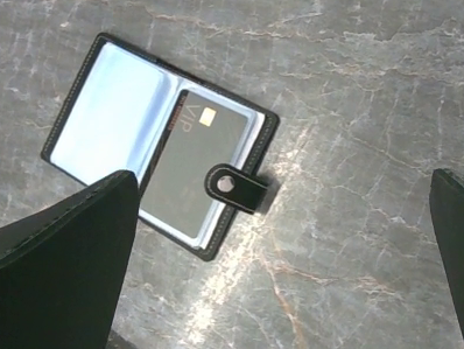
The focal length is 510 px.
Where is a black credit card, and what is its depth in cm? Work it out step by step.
Location: (202, 137)
Opposite edges: (164, 223), (217, 102)
Apparent size = sqrt((217 - 164)^2 + (223 - 102)^2) = 132 px
Actual size: about 8.6 cm
Distance = focal length * actual size / apparent size = 510 * 8.6 / 132 = 33.2 cm
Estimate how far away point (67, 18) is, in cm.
39.0
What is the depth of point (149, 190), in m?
0.335
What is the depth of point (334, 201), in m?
0.306
